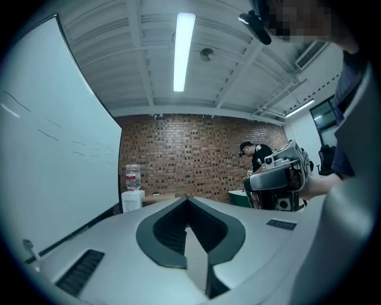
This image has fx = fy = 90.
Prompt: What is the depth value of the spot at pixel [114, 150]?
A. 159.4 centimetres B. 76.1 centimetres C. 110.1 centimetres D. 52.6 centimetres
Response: B.

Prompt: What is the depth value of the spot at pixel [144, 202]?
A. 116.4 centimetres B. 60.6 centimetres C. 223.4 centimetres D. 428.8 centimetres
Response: A.

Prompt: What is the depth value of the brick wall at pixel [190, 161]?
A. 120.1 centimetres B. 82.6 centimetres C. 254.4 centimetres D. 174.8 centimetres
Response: D.

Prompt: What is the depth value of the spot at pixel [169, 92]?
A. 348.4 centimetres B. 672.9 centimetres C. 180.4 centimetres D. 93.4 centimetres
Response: C.

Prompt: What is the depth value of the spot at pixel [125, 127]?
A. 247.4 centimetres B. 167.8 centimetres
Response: B.

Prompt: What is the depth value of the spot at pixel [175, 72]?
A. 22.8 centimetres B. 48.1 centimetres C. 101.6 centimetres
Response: C.

